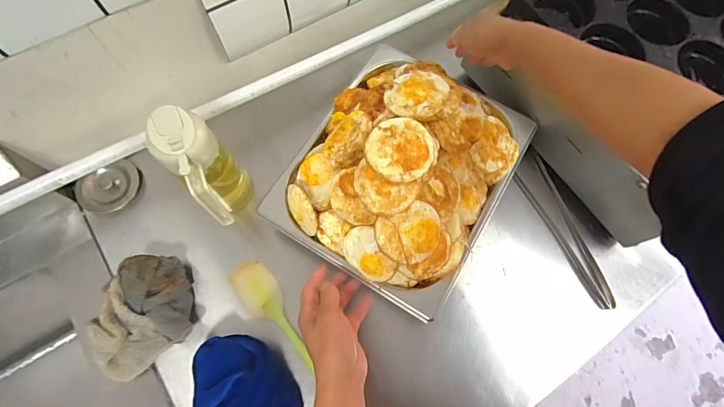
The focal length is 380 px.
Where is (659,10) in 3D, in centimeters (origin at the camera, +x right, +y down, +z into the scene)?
(38.9, -25.2, 48.5)

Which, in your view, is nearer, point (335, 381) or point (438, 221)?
point (335, 381)

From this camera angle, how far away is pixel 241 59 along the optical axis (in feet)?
1.79

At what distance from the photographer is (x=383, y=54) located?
0.56 metres

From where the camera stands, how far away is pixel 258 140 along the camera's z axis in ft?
2.39

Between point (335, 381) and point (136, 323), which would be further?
point (136, 323)

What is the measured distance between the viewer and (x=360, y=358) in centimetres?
38.5

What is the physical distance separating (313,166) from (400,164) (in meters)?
0.13

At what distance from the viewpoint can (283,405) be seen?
43.1 cm

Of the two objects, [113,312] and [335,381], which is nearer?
[335,381]

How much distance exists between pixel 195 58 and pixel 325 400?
0.44 metres

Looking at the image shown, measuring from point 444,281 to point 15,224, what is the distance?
22.40 inches

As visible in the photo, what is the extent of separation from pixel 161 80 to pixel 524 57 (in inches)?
17.35

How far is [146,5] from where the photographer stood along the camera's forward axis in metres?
0.42

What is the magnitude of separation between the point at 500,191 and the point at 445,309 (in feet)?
0.57

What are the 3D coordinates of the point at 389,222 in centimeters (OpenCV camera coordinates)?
(3.1, 2.1, 41.8)

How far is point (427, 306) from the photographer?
0.46 metres

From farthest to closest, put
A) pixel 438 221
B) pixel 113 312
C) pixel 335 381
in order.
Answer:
1. pixel 113 312
2. pixel 438 221
3. pixel 335 381

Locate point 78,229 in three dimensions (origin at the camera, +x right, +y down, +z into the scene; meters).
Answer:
(-0.387, 0.035, 0.540)

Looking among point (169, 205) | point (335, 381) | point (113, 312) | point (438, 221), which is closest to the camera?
point (335, 381)

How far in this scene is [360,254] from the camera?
0.45m

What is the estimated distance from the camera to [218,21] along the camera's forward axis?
470 mm

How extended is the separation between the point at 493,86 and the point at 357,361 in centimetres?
43.3
